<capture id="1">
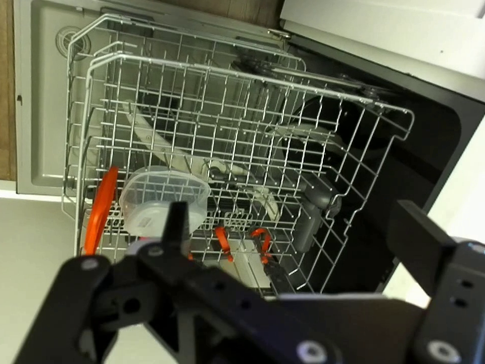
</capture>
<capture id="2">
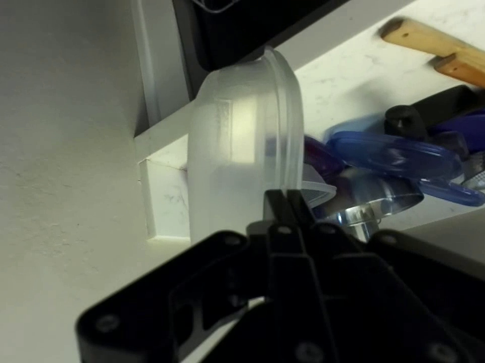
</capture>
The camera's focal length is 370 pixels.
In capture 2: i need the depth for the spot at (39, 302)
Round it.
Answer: 28 cm or so.
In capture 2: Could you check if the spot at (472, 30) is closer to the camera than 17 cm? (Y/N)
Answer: N
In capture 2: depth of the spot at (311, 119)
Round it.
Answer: Its depth is about 49 cm.
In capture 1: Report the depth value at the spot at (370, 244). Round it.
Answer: The spot at (370, 244) sits about 78 cm away.
